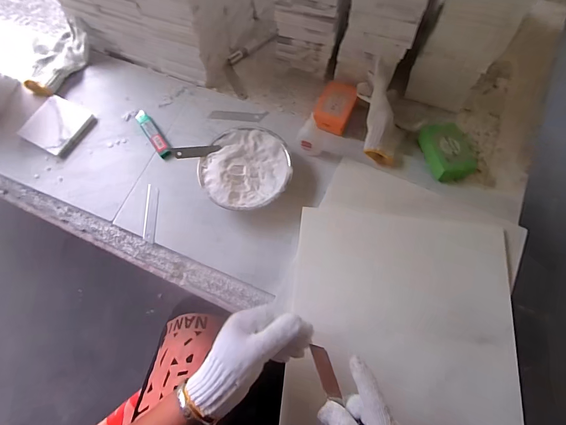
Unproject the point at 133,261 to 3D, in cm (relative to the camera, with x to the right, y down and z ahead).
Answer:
(-24.8, 8.1, 53.4)

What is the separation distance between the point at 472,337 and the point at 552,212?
1.564 meters

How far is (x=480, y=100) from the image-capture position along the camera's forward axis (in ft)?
1.972

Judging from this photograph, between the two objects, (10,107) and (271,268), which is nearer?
(271,268)

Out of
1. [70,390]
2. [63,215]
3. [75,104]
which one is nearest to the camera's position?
[63,215]

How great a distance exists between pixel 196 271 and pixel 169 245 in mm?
64

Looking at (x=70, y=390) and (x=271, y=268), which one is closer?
(x=271, y=268)

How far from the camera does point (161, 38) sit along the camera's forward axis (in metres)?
0.576

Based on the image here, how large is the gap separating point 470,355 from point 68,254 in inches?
58.43

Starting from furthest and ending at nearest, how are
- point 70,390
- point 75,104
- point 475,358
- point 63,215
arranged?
1. point 70,390
2. point 75,104
3. point 63,215
4. point 475,358

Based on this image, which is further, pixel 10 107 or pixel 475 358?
pixel 10 107

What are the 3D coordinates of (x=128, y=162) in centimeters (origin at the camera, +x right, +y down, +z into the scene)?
(-27.9, -9.0, 57.9)

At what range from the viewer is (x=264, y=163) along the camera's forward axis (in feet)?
1.767

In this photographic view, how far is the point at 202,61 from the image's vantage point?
58.2 cm

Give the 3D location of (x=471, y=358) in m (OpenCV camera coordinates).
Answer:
(0.276, 0.213, 0.470)

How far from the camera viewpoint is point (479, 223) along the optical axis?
50.9cm

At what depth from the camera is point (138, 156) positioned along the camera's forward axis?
0.581 meters

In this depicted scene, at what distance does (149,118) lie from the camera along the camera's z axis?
0.611 m

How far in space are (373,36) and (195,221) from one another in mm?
414

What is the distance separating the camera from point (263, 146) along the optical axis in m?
0.543

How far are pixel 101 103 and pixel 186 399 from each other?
1.836 ft

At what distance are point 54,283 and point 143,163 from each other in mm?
1125

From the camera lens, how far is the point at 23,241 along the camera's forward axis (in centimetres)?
139.0
